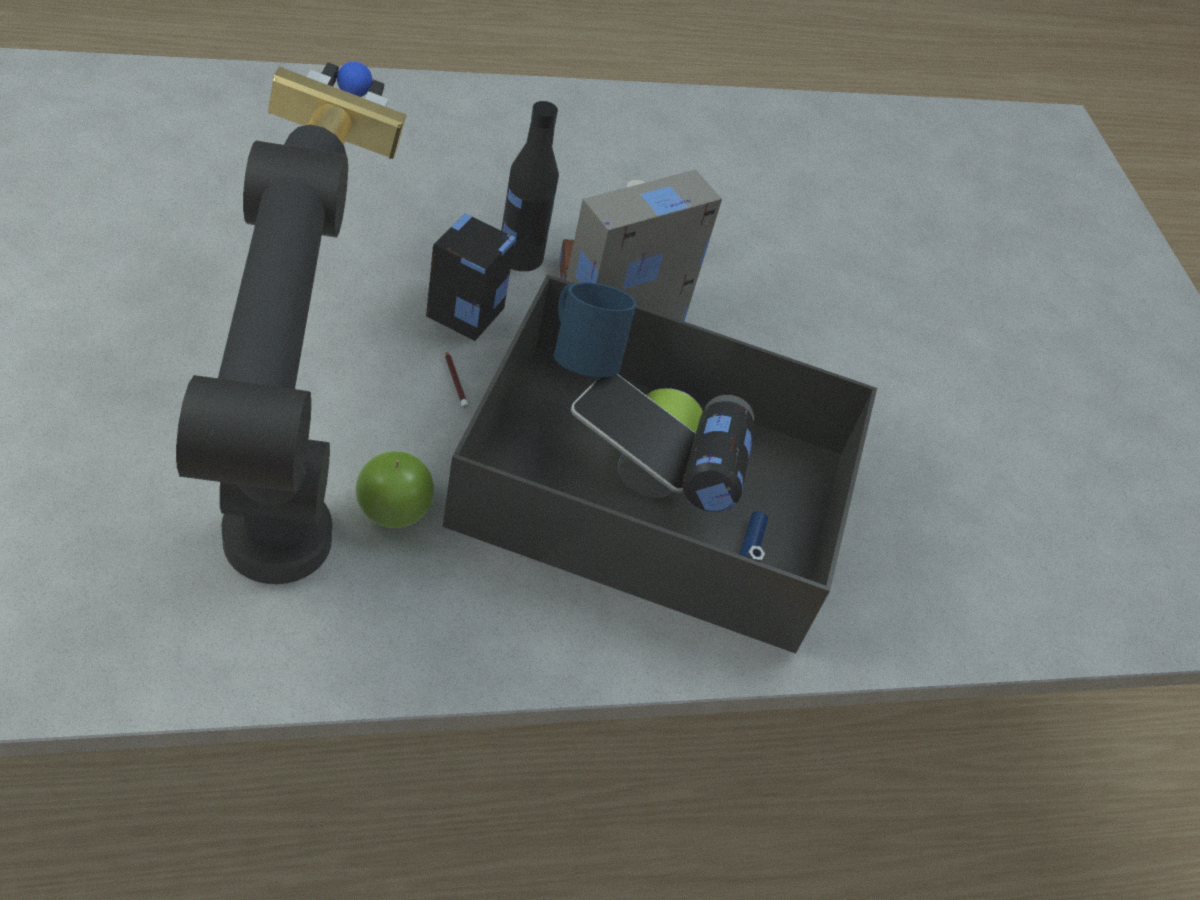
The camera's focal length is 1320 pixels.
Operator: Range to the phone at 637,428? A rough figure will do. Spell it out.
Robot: one hundred forty-four centimetres
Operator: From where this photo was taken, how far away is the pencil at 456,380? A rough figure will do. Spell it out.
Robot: one hundred fifty-five centimetres
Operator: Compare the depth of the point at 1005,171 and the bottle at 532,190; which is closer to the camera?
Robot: the bottle at 532,190
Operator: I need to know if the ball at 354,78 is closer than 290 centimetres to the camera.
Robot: yes
